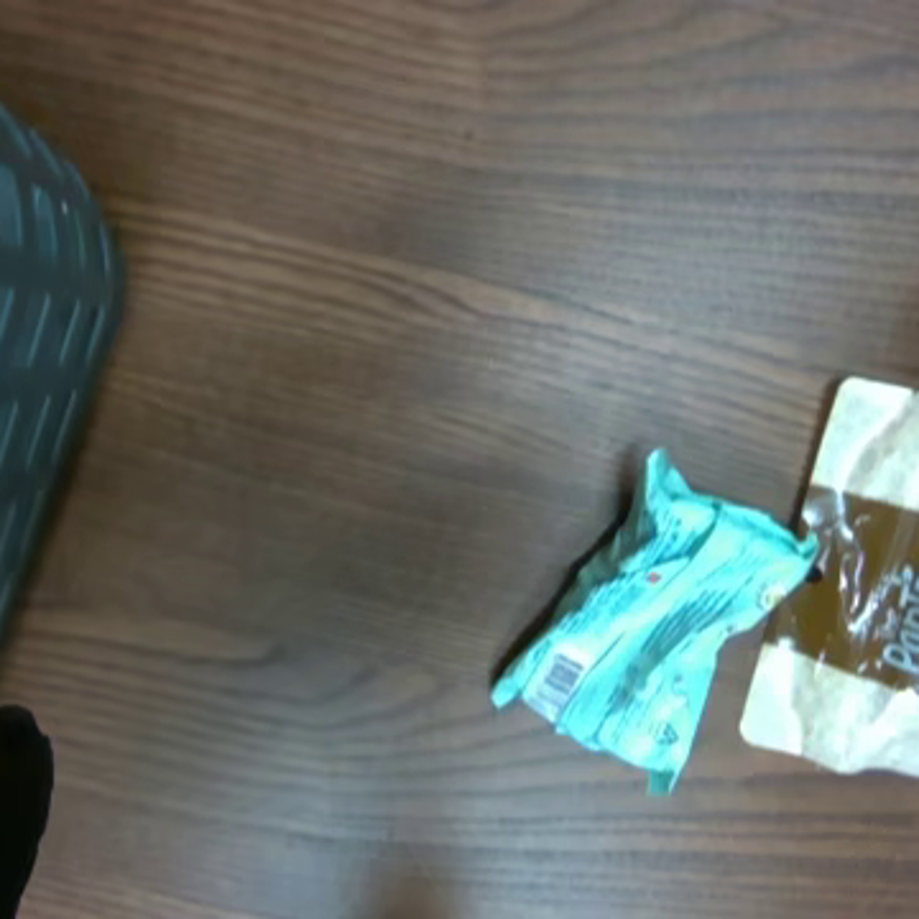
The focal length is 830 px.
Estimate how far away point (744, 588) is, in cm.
31.0
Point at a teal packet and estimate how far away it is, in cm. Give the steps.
Pixel: (700, 565)
Endpoints: (581, 740), (730, 502)
Apparent size = √((730 - 581)² + (740 - 502)²) = 281 px
True size ≈ 11.1 cm
Depth = focal length · true size / apparent size = 830 · 11.1 / 281 = 32.8 cm
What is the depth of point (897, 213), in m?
0.32
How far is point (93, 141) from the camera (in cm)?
31.8
